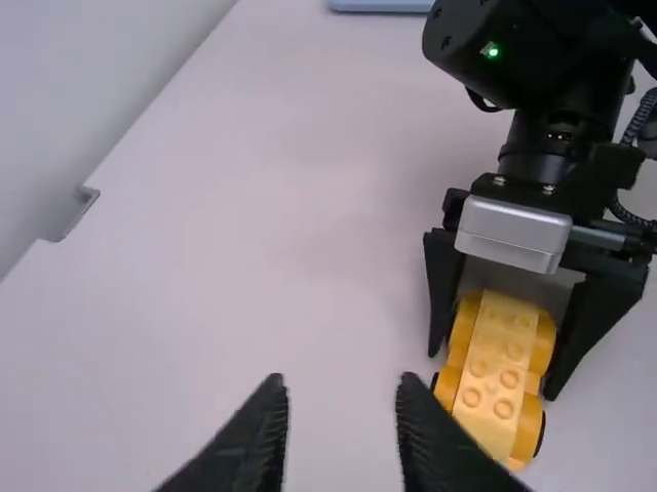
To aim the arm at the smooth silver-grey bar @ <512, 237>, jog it 75 mm right and 2 mm up.
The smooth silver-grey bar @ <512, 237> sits 173 mm from the camera.
